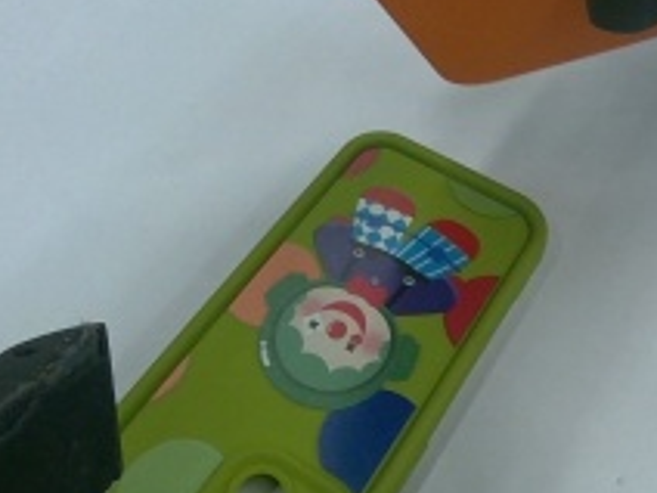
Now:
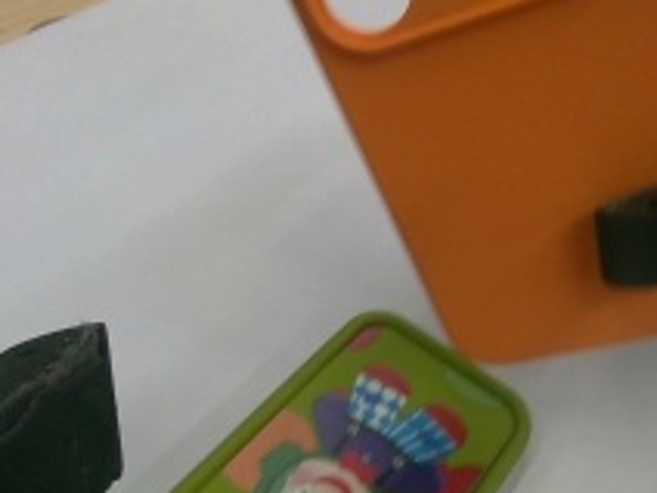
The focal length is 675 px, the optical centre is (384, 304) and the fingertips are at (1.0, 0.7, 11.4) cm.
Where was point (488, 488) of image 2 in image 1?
[505, 297]
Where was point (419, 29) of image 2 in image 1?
out of view
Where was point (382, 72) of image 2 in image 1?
out of view
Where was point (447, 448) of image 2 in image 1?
[460, 261]
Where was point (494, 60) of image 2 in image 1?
out of view
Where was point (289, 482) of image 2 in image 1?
[298, 312]
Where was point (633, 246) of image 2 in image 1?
[622, 1]
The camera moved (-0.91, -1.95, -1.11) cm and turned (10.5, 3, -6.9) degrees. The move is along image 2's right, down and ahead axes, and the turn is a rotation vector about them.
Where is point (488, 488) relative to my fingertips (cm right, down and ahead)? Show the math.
Same point in image 1: (505, 297)
Lens distortion: small
Corrected for the turn = (505, 297) rotated by (-10.5, -3, 6.9) degrees = (463, 434)
Shift in y = 434 - 488 = -54 px
Pixels from centre = 434 - 304 = 130 px
Depth = (focal length · move down - pixels from centre · move ahead) / shift = (675 · (-1.95) - 130 · (-1.11)) / (-54) = (-1316.25 - (-144.3)) / (-54) = -1171.95 / (-54) = 21.7 cm
Right of the camera = (x - centre x) · depth / focal length = (488 - 384) · 21.7 / 675 = 3.3 cm
Down from the camera = (y - centre y) · depth / focal length = (488 - 304) · 21.7 / 675 = 5.9 cm
From the fingertips = (right, down, depth) - fingertips = (3.3, 5.9, 21.7) - (1.0, 0.7, 11.4) = (2.3, 5.2, 10.3) cm
Between the fingers? no
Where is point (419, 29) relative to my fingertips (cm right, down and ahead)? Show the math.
Same point in image 1: out of view, so can't triangulate
Estimated depth ≈ 12.7 cm
Right of the camera = (x - centre x) · depth / focal length = (419 - 384) · 12.7 / 675 = 0.7 cm
Down from the camera = (y - centre y) · depth / focal length = (29 - 304) · 12.7 / 675 = -5.2 cm
From the fingertips = (right, down, depth) - fingertips = (0.7, -5.2, 12.7) - (1.0, 0.7, 11.4) = (-0.3, -5.9, 1.3) cm
Between the fingers? no
